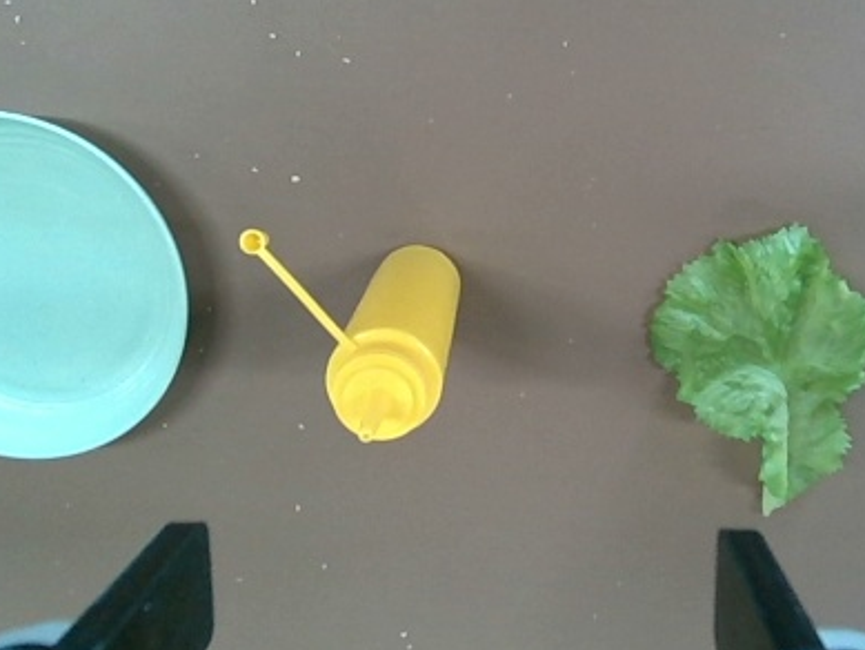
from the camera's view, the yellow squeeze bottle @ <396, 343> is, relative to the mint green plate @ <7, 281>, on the right.
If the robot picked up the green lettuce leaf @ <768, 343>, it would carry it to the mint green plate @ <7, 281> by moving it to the left in the frame.
